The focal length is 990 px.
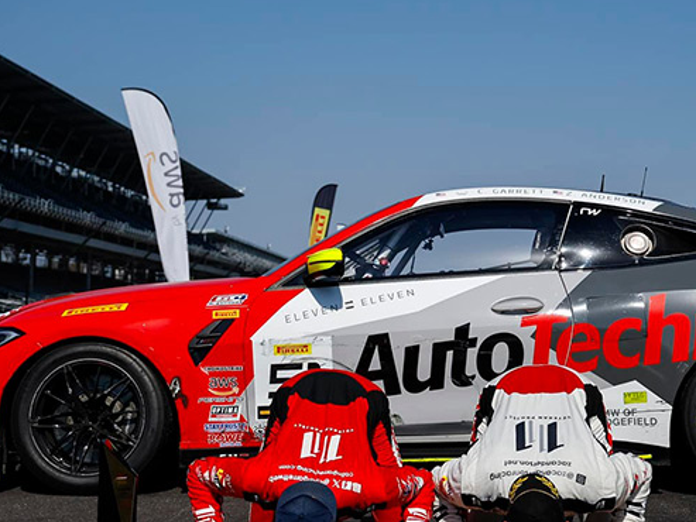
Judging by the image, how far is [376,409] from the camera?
407 centimetres

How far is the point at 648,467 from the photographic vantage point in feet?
13.1

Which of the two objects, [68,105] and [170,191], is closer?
[170,191]

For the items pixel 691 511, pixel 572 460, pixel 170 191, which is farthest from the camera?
pixel 170 191

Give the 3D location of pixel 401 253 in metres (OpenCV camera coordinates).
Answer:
(0.30, -0.04, 5.49)

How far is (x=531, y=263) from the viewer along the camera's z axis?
17.6 feet

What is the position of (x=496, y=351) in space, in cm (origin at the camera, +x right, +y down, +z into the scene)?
(78, 48, 516)

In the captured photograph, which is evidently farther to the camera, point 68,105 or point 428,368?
point 68,105

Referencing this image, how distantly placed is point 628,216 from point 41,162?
54183 mm

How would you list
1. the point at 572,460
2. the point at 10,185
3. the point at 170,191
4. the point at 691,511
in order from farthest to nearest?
the point at 10,185 → the point at 170,191 → the point at 691,511 → the point at 572,460

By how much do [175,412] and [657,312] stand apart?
2602 millimetres

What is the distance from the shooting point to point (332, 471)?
3.92 m

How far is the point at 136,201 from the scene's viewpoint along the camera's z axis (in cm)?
6709

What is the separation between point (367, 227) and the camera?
5527mm

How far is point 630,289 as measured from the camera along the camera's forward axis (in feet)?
17.1

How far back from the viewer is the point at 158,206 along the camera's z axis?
58.3ft

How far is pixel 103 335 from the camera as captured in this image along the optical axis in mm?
5444

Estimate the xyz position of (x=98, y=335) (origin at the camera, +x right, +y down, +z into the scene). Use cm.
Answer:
(-134, 40, 545)

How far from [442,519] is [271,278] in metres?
1.88

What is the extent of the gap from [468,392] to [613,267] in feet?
3.48

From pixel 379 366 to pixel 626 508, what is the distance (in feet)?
5.37

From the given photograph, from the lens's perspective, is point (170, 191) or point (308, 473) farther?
point (170, 191)

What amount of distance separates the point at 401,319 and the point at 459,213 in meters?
0.75
